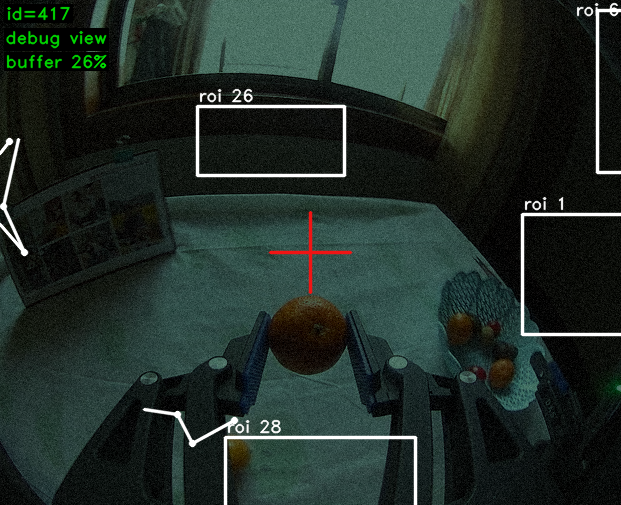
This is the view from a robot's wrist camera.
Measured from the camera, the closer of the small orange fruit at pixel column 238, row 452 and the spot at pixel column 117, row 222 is the small orange fruit at pixel column 238, row 452.
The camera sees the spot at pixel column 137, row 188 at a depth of 23.6 centimeters.
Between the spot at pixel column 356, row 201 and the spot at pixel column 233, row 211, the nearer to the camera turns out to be the spot at pixel column 233, row 211.
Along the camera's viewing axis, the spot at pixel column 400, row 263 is 36.8 centimeters out.
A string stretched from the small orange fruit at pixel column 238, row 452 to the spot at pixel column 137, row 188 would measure 30.4 centimeters.
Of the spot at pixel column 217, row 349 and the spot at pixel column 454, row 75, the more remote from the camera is the spot at pixel column 454, row 75.
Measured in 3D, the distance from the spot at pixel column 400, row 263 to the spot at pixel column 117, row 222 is 42.2 centimeters.
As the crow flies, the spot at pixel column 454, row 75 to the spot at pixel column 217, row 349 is 114.1 centimeters.
